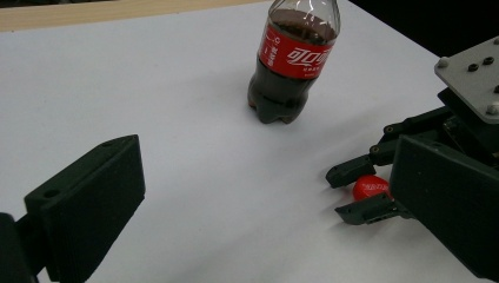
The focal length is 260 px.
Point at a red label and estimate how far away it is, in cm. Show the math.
Pixel: (293, 58)
Opposite edges: (262, 45), (322, 64)
Apparent size = sqrt((322 - 262)^2 + (64 - 45)^2) = 63 px
True size ≈ 5.4 cm
Depth = focal length * true size / apparent size = 260 * 5.4 / 63 = 22.3 cm
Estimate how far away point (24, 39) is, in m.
0.280
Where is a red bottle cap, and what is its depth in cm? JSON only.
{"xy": [371, 185], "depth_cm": 21.1}
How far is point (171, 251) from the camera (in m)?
0.176
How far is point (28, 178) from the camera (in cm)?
18.8
